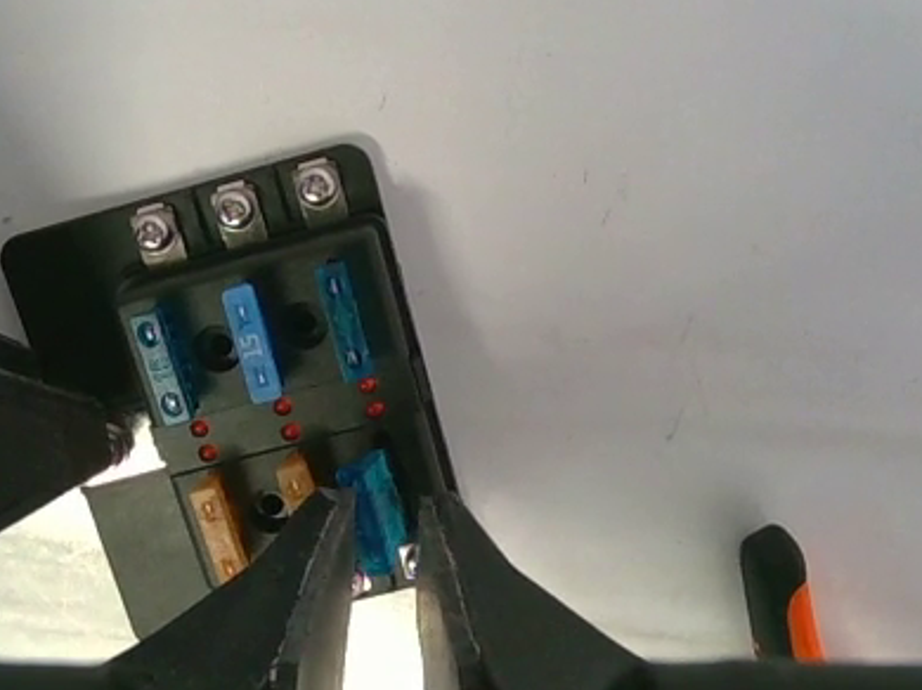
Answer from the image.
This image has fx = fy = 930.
### Is the small blue fuse at pixel x=166, y=374 beyond where the jaws end up after a 2 in advance along their pointing direction? Return JSON.
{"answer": false}

### quick check: the small blue fuse at pixel x=166, y=374 left or right of the tool tip
Return JSON.
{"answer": "left"}

